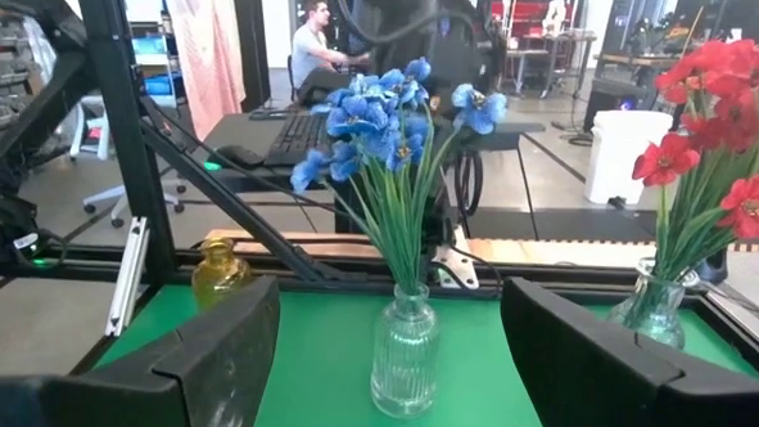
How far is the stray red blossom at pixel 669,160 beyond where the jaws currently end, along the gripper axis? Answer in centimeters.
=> Approximately 16.7 cm.
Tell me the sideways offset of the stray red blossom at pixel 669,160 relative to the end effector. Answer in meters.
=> 0.193 m right.
